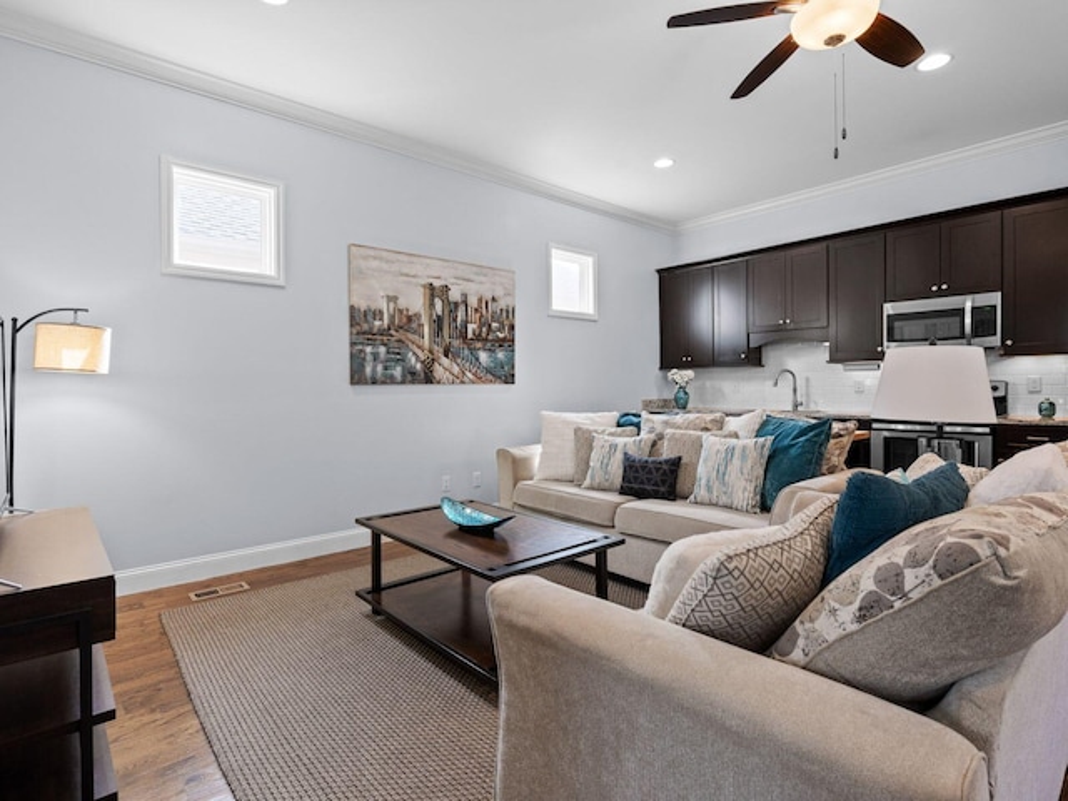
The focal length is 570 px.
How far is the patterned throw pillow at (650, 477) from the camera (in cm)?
337.7
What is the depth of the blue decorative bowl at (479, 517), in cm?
261.9
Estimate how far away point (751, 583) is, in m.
1.067
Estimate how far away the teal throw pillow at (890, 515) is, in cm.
113.0
